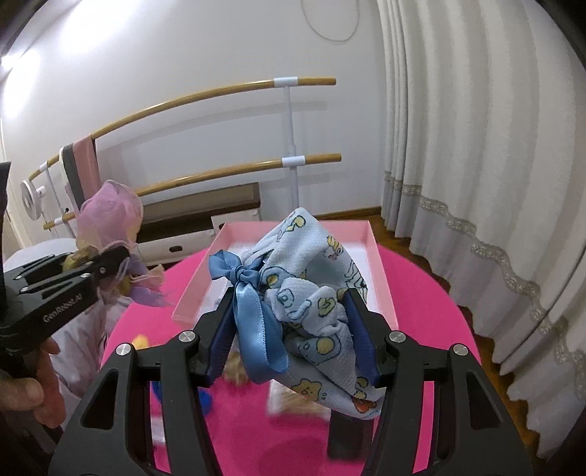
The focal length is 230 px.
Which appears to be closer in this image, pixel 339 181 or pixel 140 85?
pixel 140 85

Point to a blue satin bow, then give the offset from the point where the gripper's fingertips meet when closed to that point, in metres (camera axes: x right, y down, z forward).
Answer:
(253, 293), offset (-0.017, -0.013, -0.034)

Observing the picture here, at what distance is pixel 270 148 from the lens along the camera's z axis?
1487mm

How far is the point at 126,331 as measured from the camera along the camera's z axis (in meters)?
0.275

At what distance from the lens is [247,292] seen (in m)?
0.096

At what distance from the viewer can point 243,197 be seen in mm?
1391

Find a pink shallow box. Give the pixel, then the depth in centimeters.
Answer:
(377,264), 32.9 centimeters

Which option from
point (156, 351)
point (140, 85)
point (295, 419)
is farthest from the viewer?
point (140, 85)

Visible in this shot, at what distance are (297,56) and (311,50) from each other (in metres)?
0.113

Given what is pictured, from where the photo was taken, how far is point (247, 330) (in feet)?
0.284

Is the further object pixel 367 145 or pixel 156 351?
pixel 367 145

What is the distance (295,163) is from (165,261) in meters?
1.106

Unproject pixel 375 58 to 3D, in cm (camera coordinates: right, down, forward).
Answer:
(62.5, -132.0, 117.6)

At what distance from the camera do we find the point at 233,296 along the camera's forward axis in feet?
0.330

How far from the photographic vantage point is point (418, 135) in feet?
3.595

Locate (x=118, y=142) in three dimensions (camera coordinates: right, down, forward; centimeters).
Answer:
(-128.3, -71.7, 121.8)

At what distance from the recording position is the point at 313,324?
93mm

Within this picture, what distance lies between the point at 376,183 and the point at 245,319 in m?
1.906

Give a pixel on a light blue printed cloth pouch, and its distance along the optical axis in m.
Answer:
(315,293), 0.096 m

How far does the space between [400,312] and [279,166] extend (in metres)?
1.112
